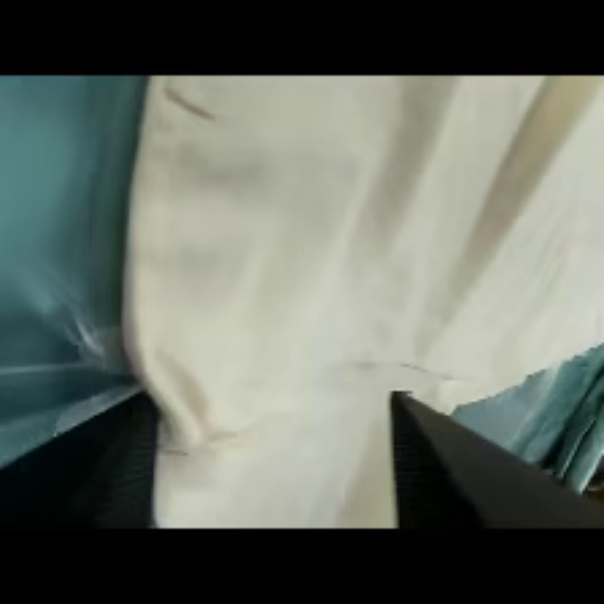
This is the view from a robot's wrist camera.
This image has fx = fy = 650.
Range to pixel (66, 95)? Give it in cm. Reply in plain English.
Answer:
Depth: 11.0 cm.
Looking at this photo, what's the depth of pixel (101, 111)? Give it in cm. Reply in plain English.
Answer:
Depth: 11.5 cm.
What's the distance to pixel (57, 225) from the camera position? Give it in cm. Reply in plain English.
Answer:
Maybe 12.1 cm.
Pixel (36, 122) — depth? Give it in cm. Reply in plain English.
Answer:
I'd say 10.9 cm.
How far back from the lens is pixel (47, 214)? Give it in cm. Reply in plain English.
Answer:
The camera is 11.9 cm from pixel (47, 214).
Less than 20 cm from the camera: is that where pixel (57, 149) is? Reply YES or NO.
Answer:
YES.
